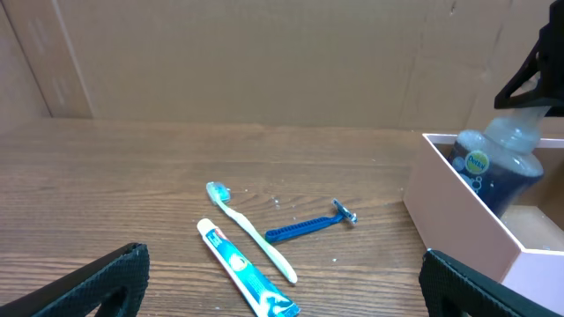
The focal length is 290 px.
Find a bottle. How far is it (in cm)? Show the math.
Location: (496, 164)
Endpoints: (489, 124), (539, 179)
Span in pixels = √((539 − 489)² + (179 − 124)²) = 74 px
True span ≈ 6.4 cm
Distance from the camera = focal length × true span / span in pixels = 290 × 6.4 / 74 = 25.1 cm
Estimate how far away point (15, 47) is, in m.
0.552
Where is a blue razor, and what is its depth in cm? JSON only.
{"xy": [283, 233], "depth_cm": 32.4}
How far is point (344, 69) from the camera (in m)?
0.557
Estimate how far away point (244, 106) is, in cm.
60.3
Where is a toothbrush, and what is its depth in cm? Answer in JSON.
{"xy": [218, 192], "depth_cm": 38.3}
